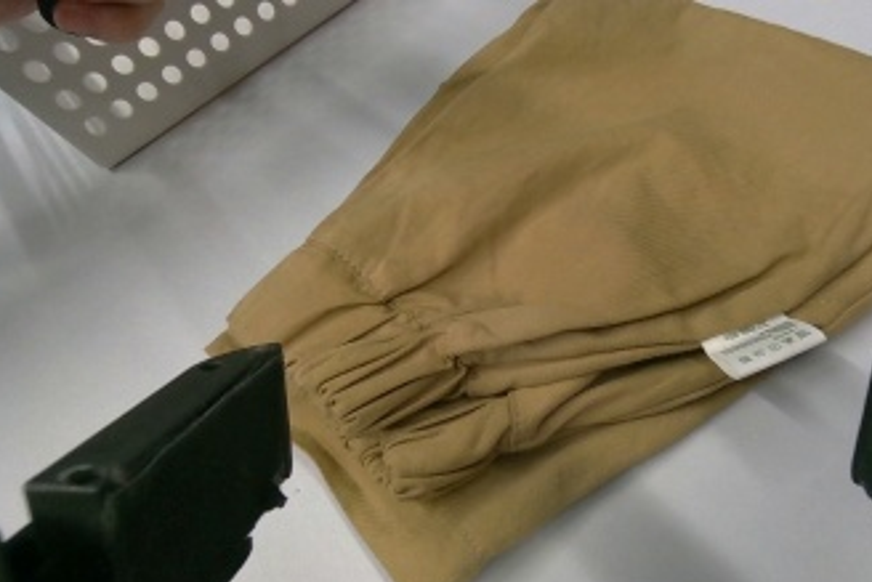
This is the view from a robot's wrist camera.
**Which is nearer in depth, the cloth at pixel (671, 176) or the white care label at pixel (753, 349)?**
white care label

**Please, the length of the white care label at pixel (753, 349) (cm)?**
2.6

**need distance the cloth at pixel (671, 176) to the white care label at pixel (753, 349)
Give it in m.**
0.069

